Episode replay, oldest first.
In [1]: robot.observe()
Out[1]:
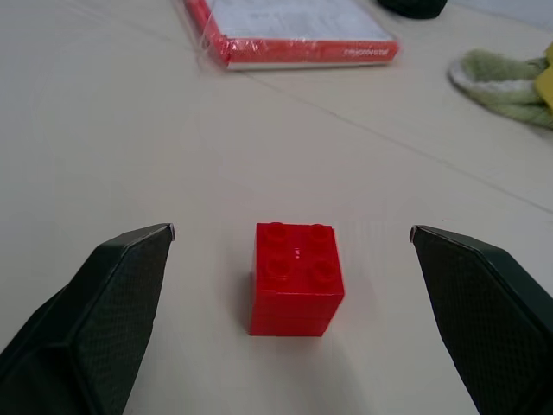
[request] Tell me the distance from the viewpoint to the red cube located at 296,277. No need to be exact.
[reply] 125 millimeters
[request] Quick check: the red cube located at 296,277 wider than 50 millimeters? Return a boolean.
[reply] False
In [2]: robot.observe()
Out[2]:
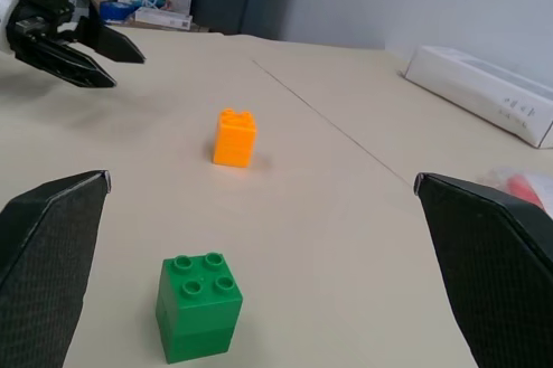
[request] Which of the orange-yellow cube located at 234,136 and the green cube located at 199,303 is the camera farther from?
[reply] The orange-yellow cube
